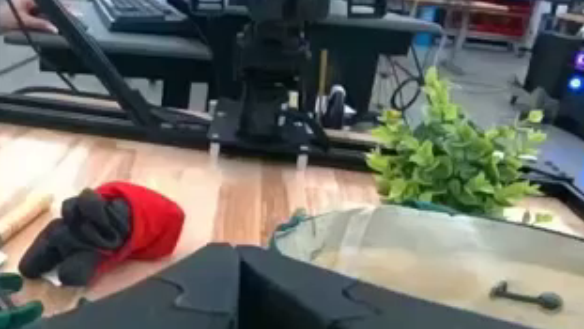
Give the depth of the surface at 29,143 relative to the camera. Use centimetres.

68.0 centimetres

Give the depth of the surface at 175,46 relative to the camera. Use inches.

42.2 inches

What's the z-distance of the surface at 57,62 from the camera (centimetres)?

94.7 centimetres

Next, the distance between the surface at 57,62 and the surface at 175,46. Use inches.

8.6 inches

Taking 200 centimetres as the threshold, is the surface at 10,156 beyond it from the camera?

no

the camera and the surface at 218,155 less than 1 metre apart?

yes

